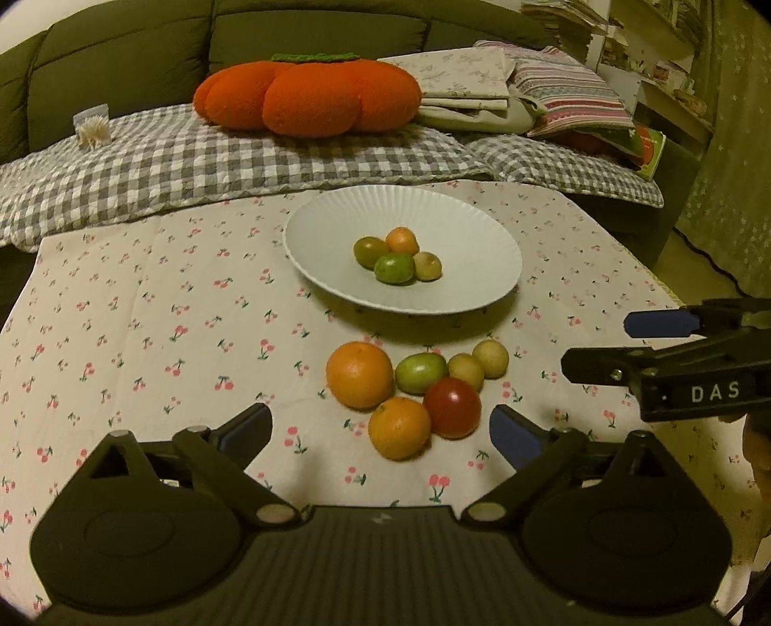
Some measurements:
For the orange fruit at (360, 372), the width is 40 mm.
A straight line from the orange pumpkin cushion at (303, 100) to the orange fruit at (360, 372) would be 360 mm long.
